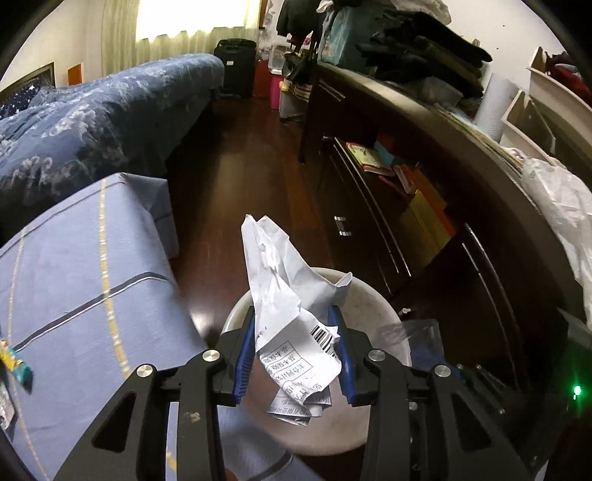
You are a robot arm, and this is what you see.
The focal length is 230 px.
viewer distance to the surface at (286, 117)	66.4 inches
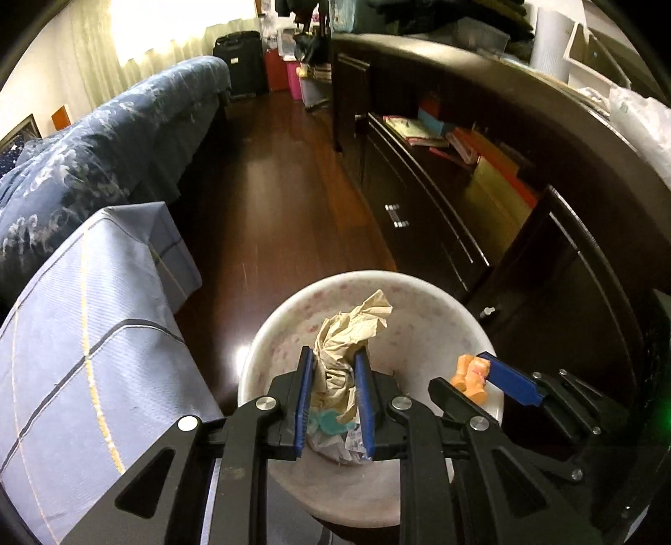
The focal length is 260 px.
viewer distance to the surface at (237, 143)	51.2 inches
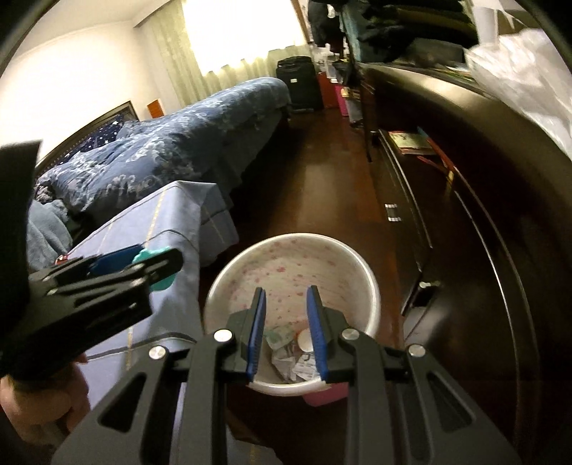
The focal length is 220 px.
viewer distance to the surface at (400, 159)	20.9 inches
